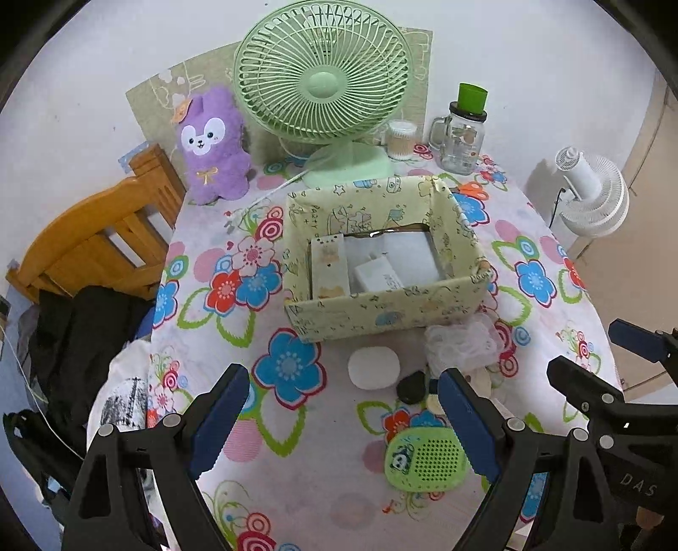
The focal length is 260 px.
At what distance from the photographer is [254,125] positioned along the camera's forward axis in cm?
41.5

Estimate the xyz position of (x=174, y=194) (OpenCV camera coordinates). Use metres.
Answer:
(-0.359, -0.219, 0.444)

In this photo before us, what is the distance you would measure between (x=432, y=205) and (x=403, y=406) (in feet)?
0.82

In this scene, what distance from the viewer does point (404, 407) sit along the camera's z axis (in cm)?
25.5

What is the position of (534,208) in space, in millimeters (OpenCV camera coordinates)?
(388, -177, 395)

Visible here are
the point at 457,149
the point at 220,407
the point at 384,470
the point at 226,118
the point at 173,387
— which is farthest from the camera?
the point at 457,149

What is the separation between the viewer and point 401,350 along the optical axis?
0.29 m

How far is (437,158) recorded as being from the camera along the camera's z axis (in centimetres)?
45.4

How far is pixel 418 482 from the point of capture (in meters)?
0.21

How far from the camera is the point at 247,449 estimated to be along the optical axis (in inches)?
9.39

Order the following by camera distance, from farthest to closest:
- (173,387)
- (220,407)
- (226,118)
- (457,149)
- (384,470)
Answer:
1. (457,149)
2. (226,118)
3. (173,387)
4. (384,470)
5. (220,407)

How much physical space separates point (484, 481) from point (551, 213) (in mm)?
760

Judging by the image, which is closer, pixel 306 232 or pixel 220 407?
pixel 220 407

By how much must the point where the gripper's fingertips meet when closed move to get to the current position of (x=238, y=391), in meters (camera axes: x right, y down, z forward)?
(-0.044, 0.006, -0.030)

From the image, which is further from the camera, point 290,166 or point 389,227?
point 290,166

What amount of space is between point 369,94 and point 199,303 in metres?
0.35

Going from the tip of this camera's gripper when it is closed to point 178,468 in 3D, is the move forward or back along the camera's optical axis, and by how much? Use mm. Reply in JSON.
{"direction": "back", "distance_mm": 82}

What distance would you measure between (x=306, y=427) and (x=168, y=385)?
0.641 feet

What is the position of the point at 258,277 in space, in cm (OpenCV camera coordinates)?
(-11.5, -2.5, 34.8)

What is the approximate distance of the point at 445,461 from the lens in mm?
213

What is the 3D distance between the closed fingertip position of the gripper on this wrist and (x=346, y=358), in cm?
16.0

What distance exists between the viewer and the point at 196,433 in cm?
6.4

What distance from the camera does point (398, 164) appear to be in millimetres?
463

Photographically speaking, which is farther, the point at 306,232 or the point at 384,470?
the point at 306,232

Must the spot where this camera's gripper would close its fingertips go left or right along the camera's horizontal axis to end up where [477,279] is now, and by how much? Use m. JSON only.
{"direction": "right", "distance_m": 0.123}

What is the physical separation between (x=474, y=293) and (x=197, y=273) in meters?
0.38

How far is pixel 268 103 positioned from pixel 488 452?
357 mm
